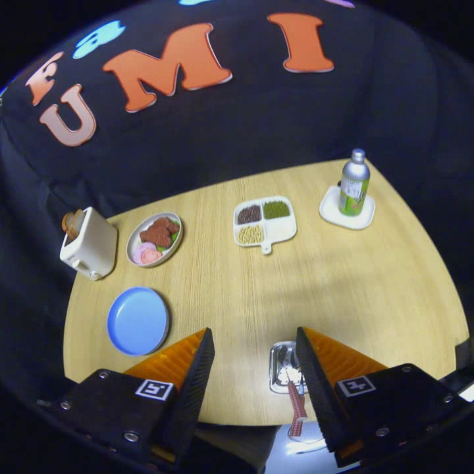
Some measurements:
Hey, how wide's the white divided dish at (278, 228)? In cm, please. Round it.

I'd estimate 16 cm.

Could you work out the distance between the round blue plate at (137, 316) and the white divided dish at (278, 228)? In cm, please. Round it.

Straight line: 43 cm.

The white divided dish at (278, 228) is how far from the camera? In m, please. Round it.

Looks like 0.51 m.

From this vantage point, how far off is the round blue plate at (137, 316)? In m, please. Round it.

It's roughly 0.45 m from the lens.

